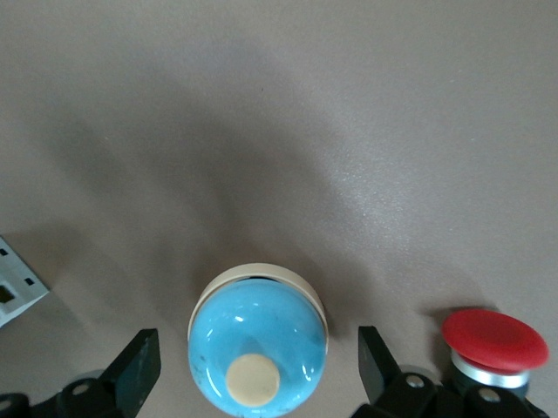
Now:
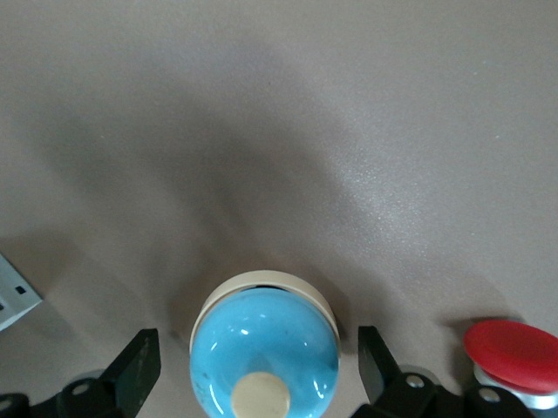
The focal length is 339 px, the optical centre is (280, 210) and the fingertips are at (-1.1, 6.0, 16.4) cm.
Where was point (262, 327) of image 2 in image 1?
[255, 314]
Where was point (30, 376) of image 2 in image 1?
[37, 363]
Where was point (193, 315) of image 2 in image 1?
[192, 304]
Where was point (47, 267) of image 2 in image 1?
[54, 261]
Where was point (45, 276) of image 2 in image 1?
[52, 269]
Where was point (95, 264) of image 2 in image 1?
[99, 257]
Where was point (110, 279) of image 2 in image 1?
[113, 271]
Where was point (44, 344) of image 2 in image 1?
[51, 333]
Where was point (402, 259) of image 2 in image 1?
[385, 253]
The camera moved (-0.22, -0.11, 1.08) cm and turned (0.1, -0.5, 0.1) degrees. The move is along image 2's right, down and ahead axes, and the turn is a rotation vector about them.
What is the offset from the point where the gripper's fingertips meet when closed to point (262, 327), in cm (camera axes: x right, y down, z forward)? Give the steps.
Same point in image 1: (255, 314)
Lens distortion: small
With the camera's turn undone = (255, 314) rotated by (-0.1, 0.5, -0.1) degrees = (258, 315)
Parallax in y = 315 − 327 = -12 px
Pixels from centre = 315 − 210 = 105 px
Depth = (focal length × move down − pixels from centre × move ahead) / parallax = (339 × (-0.11) − 105 × 1.08) / (-12) = (-37.29 − 113.4) / (-12) = -150.69 / (-12) = 12.6 cm
Right of the camera = (x − centre x) × depth / focal length = (262 − 280) × 12.6 / 339 = -0.7 cm
Down from the camera = (y − centre y) × depth / focal length = (327 − 210) × 12.6 / 339 = 4.3 cm
From the fingertips = (right, down, depth) − fingertips = (-0.7, 4.3, 12.6) − (-1.1, 6.0, 16.4) = (0.4, -1.7, -3.8) cm
Between the fingers? no
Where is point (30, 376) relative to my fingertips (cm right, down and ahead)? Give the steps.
Same point in image 1: (37, 363)
Lens distortion: small
With the camera's turn undone = (37, 363) rotated by (-0.1, 0.5, -0.1) degrees = (42, 363)
Parallax in y = 363 − 376 = -13 px
Pixels from centre = 363 − 210 = 153 px
Depth = (focal length × move down − pixels from centre × move ahead) / parallax = (339 × (-0.11) − 153 × 1.08) / (-13) = (-37.29 − 165.24) / (-13) = -202.53 / (-13) = 15.6 cm
Right of the camera ≈ -11.7 cm
Down from the camera ≈ 7.7 cm
From the fingertips = (right, down, depth) − fingertips = (-11.7, 7.7, 15.6) − (-1.1, 6.0, 16.4) = (-10.6, 1.7, -0.8) cm
Between the fingers? no
